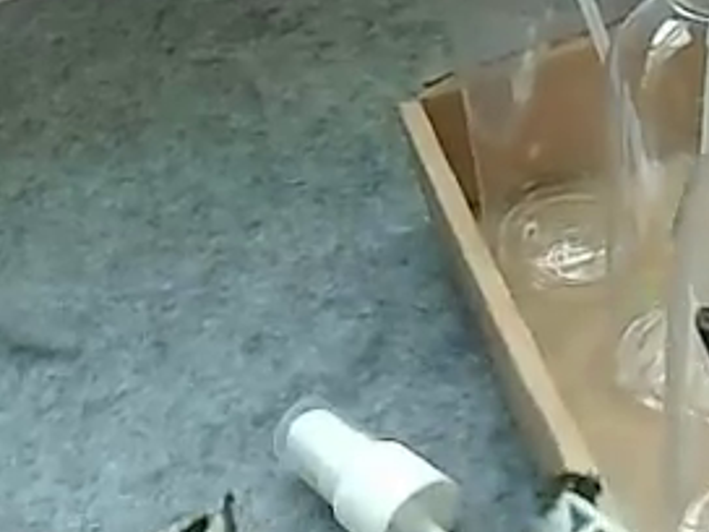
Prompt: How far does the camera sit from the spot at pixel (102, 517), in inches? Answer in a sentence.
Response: The camera is separated from the spot at pixel (102, 517) by 10.7 inches.

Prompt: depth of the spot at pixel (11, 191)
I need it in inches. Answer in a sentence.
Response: In camera coordinates, the spot at pixel (11, 191) has a depth of 14.4 inches.

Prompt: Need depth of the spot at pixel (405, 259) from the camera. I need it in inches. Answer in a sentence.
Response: In camera coordinates, the spot at pixel (405, 259) has a depth of 12.3 inches.

